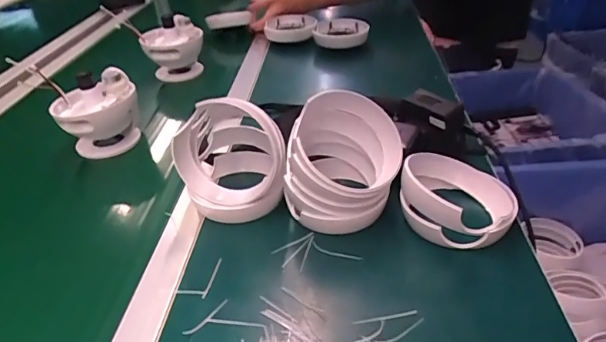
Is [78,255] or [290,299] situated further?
[78,255]

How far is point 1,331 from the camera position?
1.984 ft

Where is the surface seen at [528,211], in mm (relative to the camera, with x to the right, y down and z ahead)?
(442, 79, 906)

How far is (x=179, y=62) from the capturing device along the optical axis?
0.89 meters

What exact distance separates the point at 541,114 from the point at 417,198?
3.642ft

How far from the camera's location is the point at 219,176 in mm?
609

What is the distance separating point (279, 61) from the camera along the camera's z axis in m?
1.02

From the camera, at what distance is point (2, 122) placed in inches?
26.98

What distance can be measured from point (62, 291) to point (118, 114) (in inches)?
9.95

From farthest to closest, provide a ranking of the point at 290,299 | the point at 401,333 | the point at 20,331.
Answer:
the point at 20,331 > the point at 290,299 > the point at 401,333

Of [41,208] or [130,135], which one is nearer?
[41,208]

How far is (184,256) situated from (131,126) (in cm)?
33.1

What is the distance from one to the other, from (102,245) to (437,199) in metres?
0.45

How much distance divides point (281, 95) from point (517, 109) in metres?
0.78

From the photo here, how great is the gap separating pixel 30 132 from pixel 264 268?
0.46m

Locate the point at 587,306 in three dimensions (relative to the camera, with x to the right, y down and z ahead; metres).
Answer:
(0.443, 0.211, 0.722)

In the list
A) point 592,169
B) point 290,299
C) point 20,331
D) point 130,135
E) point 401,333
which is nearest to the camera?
point 401,333

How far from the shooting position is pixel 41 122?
2.324 ft

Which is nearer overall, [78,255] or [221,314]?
[221,314]

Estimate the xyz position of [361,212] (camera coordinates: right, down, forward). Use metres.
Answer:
(0.061, 0.042, 0.476)

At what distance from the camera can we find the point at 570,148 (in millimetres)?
914

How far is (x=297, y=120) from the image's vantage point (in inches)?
19.38

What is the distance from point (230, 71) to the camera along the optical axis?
1.19 meters
